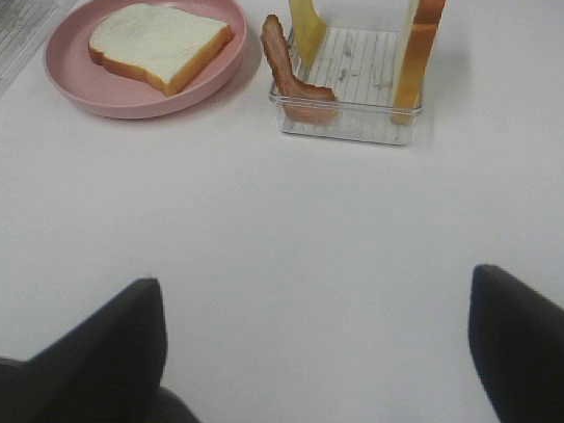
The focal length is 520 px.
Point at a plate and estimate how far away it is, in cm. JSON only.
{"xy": [103, 93], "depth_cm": 51.8}
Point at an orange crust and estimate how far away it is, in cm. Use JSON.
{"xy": [207, 53], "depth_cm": 53.7}
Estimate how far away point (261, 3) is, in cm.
62.1
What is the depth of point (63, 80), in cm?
51.6
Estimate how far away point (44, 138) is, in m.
0.488
